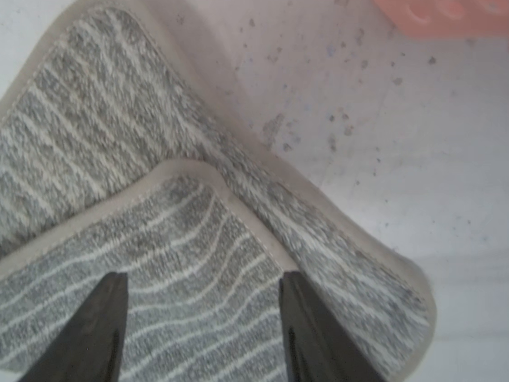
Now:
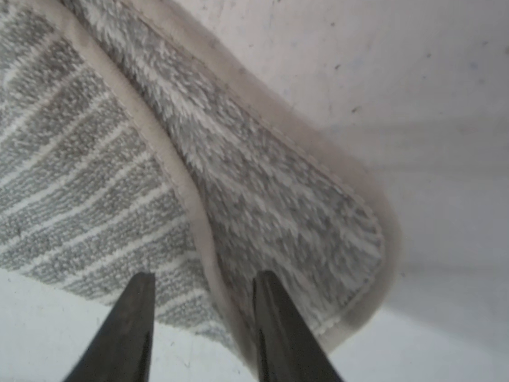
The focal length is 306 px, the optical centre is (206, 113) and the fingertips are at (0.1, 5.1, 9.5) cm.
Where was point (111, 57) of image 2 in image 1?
[248, 205]
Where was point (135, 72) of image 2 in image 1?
[269, 217]
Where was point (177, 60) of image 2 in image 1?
[306, 211]
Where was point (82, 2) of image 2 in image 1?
[229, 167]
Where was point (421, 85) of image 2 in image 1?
[429, 236]
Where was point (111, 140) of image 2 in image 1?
[250, 268]
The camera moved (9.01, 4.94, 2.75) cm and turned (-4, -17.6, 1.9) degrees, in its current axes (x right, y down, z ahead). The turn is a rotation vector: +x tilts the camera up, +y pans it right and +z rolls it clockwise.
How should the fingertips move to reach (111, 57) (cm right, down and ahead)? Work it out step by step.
Match in image 1: (248, 205)
Lens distortion: small
Without the rotation = (248, 205) rotated by (4, 17.6, -1.9) degrees = (353, 187)
Shift in x = 353 − 111 = 242 px
Pixels from centre = 353 − 206 = 147 px
Depth = (focal length × move right − pixels from centre × move ahead) ÷ shift = (306 × 9.01 − 147 × 2.75) ÷ 242 = (2757.06 − 404.25) ÷ 242 = 2352.81 ÷ 242 = 9.7 cm
Right of the camera = (x − centre x) × depth ÷ focal length = (111 − 206) × 9.7 ÷ 306 = -3.0 cm
Down from the camera = (y − centre y) × depth ÷ focal length = (57 − 113) × 9.7 ÷ 306 = -1.8 cm
From the fingertips = (right, down, depth) − fingertips = (-3.0, -1.8, 9.7) − (0.1, 5.1, 9.5) = (-3.1, -6.9, 0.2) cm
Between the fingers? no
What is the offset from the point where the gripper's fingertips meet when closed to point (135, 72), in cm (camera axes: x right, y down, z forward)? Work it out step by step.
Match in image 1: (269, 217)
Lens distortion: small
Without the rotation = (269, 217) rotated by (4, 17.6, -1.9) degrees = (378, 201)
Shift in x = 378 − 135 = 243 px
Pixels from centre = 378 − 206 = 172 px
Depth = (focal length × move right − pixels from centre × move ahead) ÷ shift = (306 × 9.01 − 172 × 2.75) ÷ 243 = (2757.06 − 473) ÷ 243 = 2284.06 ÷ 243 = 9.4 cm
Right of the camera = (x − centre x) × depth ÷ focal length = (135 − 206) × 9.4 ÷ 306 = -2.2 cm
Down from the camera = (y − centre y) × depth ÷ focal length = (72 − 113) × 9.4 ÷ 306 = -1.3 cm
From the fingertips = (right, down, depth) − fingertips = (-2.2, -1.3, 9.4) − (0.1, 5.1, 9.5) = (-2.3, -6.4, -0.1) cm
Between the fingers? no
